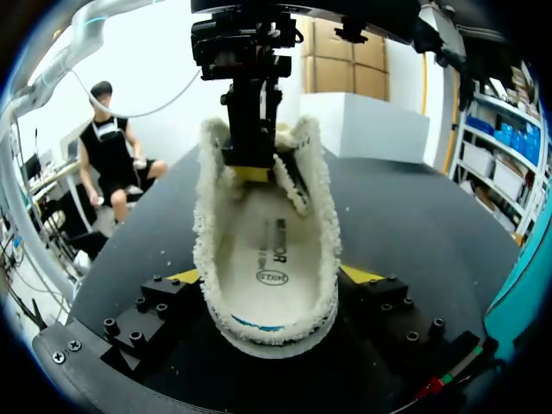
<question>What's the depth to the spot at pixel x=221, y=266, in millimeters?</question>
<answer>98 millimeters</answer>
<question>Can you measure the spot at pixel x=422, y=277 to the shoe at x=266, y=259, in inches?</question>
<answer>5.3 inches</answer>
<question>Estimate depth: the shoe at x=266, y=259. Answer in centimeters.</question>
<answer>10.7 centimeters</answer>
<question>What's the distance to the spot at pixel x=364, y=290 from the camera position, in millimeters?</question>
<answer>70 millimeters</answer>
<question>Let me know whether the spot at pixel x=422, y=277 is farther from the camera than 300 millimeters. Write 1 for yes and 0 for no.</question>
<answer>0</answer>
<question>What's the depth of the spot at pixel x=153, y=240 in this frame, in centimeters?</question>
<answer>15.3 centimeters</answer>
